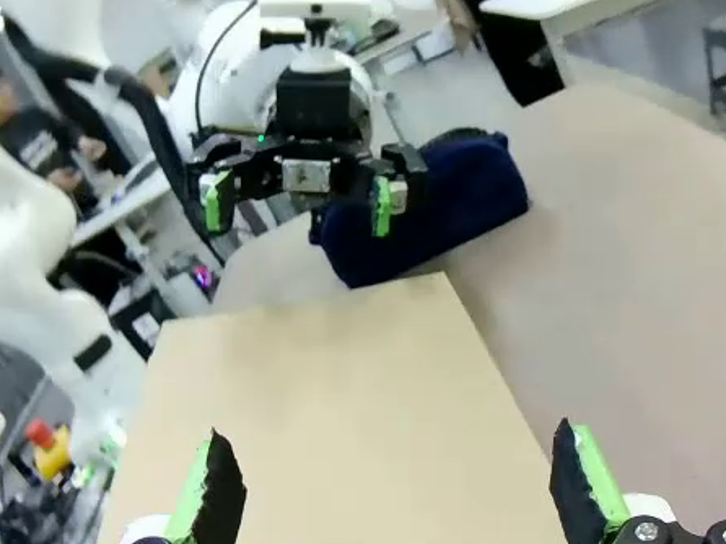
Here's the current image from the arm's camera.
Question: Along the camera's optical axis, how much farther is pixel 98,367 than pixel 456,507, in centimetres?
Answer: 45.5 cm

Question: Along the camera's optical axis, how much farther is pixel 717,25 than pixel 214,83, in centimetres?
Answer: 152.2 cm

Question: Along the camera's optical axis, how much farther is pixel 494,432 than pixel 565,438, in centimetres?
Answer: 10.0 cm

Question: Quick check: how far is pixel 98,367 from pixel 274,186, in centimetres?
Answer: 42.2 cm

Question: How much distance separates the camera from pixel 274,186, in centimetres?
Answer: 38.9 cm

